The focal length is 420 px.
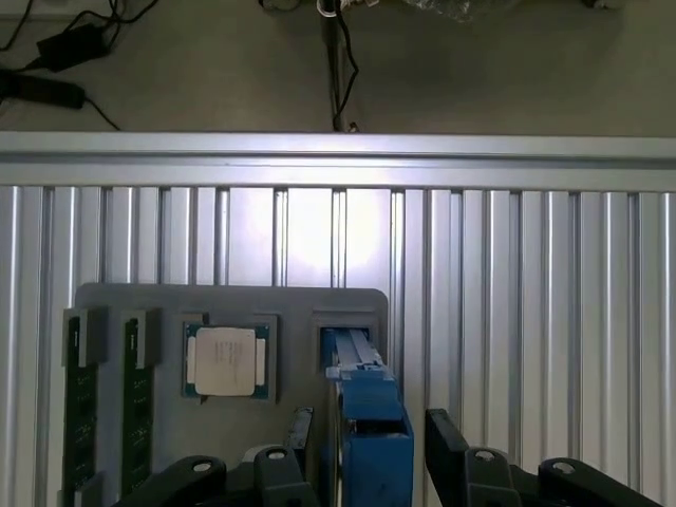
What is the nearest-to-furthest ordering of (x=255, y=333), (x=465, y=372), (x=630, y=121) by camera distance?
(x=255, y=333)
(x=465, y=372)
(x=630, y=121)

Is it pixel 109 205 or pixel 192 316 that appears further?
pixel 109 205

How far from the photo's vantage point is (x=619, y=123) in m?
1.111

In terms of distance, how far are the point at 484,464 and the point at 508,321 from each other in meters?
0.201

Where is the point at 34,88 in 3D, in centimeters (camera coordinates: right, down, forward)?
(-82.5, -46.4, 112.0)

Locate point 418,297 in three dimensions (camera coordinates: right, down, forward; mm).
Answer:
(54, 26, 277)

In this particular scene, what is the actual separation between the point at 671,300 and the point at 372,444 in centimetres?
27.0

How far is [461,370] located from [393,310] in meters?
0.060

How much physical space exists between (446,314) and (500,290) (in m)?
0.040

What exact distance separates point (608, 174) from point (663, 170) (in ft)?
0.124

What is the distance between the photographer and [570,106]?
3.648 feet

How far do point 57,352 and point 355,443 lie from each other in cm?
25.4

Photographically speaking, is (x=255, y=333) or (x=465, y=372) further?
(x=465, y=372)

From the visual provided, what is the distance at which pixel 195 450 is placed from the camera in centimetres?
26.6

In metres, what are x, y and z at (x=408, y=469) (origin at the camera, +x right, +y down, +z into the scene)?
(0.020, 0.059, 0.116)

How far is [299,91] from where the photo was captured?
1133mm

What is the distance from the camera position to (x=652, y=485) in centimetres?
27.2

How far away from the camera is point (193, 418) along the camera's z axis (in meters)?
0.267

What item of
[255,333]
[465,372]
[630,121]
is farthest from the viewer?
[630,121]

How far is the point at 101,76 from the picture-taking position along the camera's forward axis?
1.131 meters

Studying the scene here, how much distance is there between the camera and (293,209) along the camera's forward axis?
280 mm

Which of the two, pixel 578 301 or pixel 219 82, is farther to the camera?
pixel 219 82

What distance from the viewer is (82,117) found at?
1.130 m
